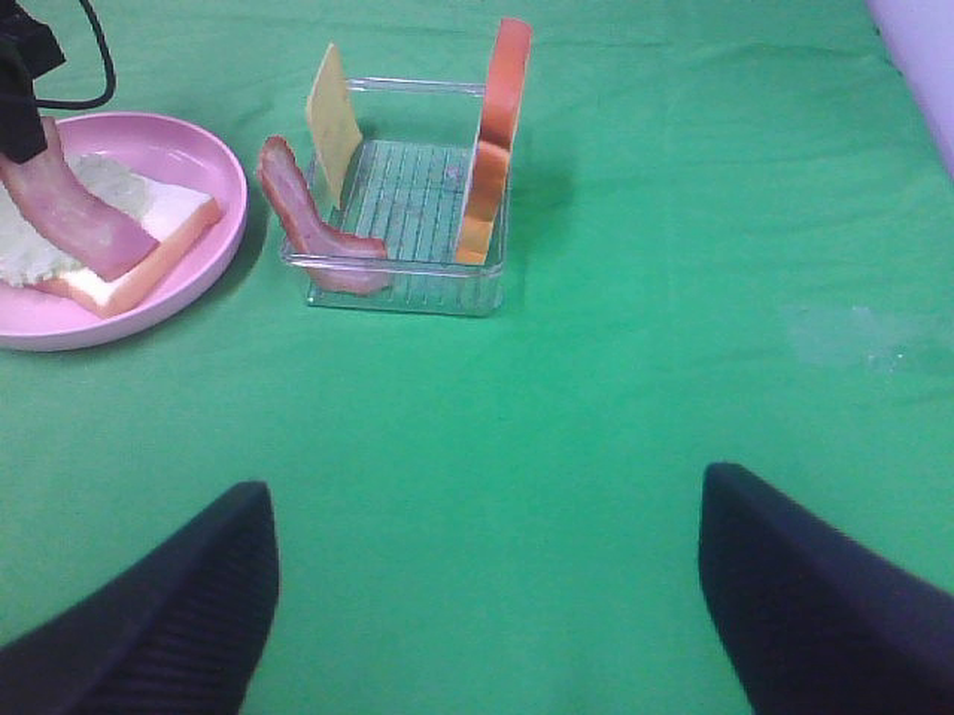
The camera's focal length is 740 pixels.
Horizontal direction the bread slice at [181, 212] must be moved in the image to align with the gripper: right.
Shifting the bacon at [78, 222] onto where the bread slice at [181, 212] is means going, along the camera's axes, 1.9 in to the right, 0.4 in up and 1.2 in forward.
